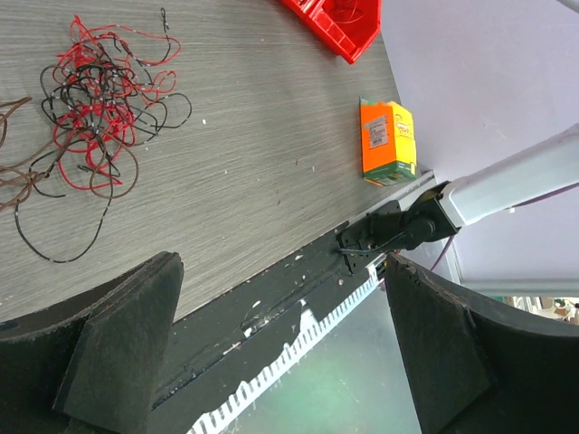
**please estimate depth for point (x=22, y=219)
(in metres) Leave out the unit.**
0.277

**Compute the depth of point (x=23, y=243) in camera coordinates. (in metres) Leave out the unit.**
0.276

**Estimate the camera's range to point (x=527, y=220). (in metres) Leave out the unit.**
0.717

